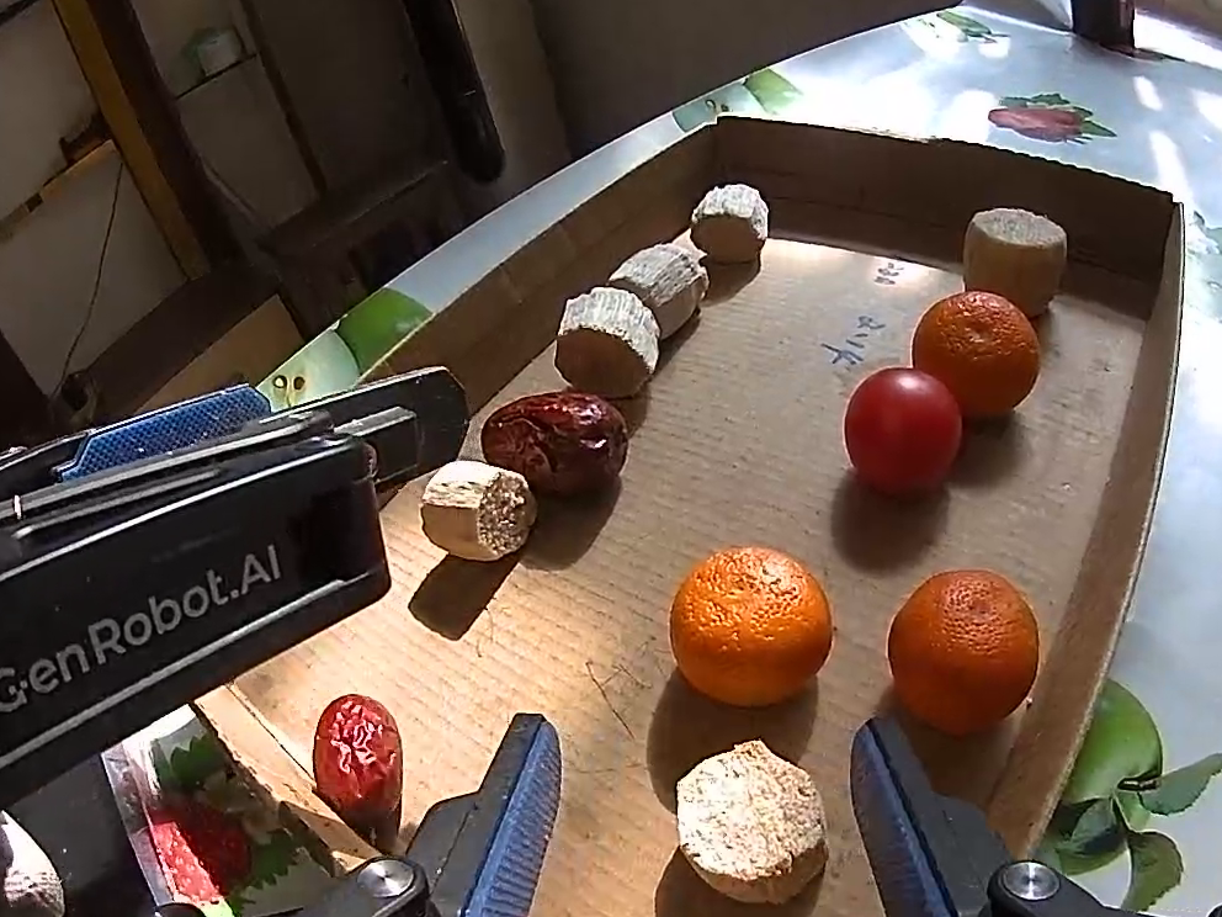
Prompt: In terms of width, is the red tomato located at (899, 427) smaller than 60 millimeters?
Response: Yes.

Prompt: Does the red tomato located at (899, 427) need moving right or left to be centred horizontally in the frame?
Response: Left.

